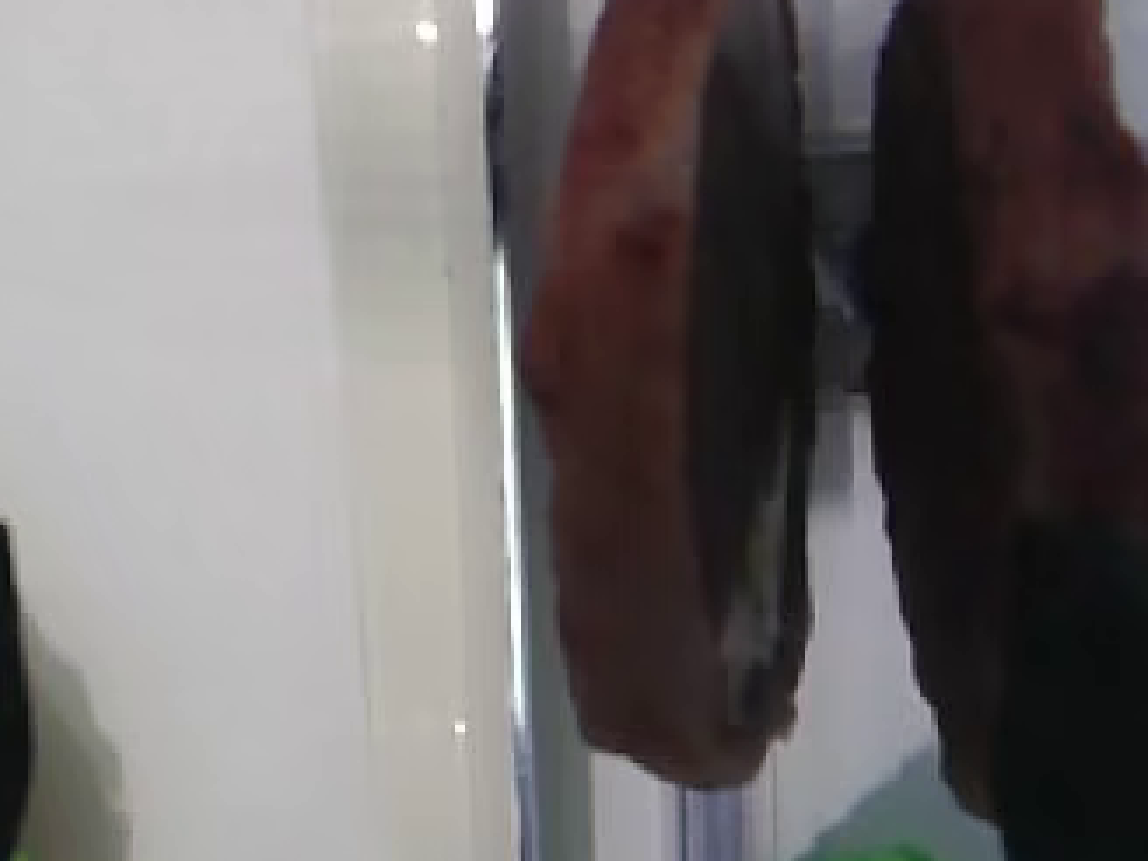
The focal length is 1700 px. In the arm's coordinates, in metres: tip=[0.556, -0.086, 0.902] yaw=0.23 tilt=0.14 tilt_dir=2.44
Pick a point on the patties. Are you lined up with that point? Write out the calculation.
Patties: pixel (670, 383)
Going straight down, the gripper lands at: (528, 503)
Error right in the image ≈ 0.012 m
Error up in the image ≈ 0.013 m
Image right, in the arm's axes = (cos(yaw), sin(yaw)) = (cos(0.23), sin(0.23)) = (0.974, 0.228)
Image up, in the arm's axes = (-sin(yaw), cos(yaw)) = (-0.228, 0.974)
Move = error right × image right + error up × image up = 0.012 × (0.974, 0.228) + 0.013 × (-0.228, 0.974) = (0.009, 0.015) m
New position = tip + move = (0.556, -0.086) + (0.009, 0.015) = (0.565, -0.071) m
Length of the move = √(0.009² + 0.015²) = 0.017 m
Lined up (within 0.02 m)? 0.017 < 0.02, so yes
